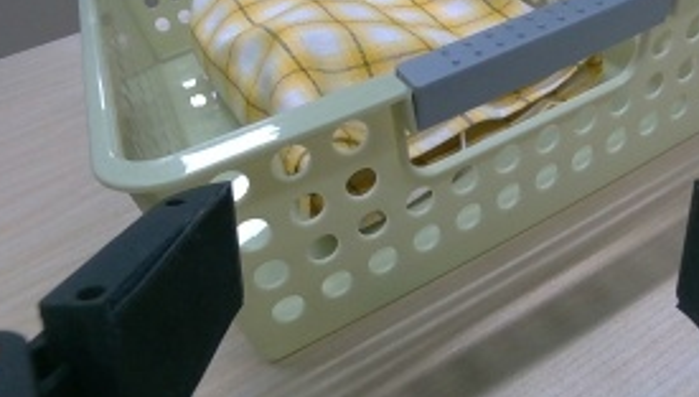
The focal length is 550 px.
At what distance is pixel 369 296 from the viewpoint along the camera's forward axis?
0.171m

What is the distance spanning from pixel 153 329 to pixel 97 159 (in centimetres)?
6.1

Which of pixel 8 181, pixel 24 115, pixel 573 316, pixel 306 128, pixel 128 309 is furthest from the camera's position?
pixel 24 115

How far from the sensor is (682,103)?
18.4 cm

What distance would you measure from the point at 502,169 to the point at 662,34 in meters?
0.065

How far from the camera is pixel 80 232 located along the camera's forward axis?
25.1 cm

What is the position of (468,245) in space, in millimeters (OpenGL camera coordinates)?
(39, -15, -176)

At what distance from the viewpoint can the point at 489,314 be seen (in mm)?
167

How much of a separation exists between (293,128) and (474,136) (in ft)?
0.406

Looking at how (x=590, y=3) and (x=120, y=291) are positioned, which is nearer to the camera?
(x=120, y=291)

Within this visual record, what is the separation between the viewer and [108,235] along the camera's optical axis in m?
0.245

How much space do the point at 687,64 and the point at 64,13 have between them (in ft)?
5.276

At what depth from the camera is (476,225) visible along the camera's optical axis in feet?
0.563

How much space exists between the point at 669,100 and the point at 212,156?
15.3cm

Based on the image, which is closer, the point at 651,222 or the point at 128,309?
the point at 128,309

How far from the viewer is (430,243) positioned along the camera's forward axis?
169 mm

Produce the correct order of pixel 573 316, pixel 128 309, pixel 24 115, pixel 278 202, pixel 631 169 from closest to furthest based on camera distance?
pixel 128 309, pixel 278 202, pixel 573 316, pixel 631 169, pixel 24 115

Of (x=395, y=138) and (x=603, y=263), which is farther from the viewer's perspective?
(x=603, y=263)

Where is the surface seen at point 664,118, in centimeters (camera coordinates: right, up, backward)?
(11.1, 2.8, -18.1)

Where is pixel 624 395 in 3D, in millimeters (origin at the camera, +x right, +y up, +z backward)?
(71, -51, -138)

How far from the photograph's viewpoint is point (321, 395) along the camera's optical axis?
0.162 metres

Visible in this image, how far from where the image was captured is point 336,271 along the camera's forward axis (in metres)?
0.157

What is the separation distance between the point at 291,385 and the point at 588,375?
0.084 metres
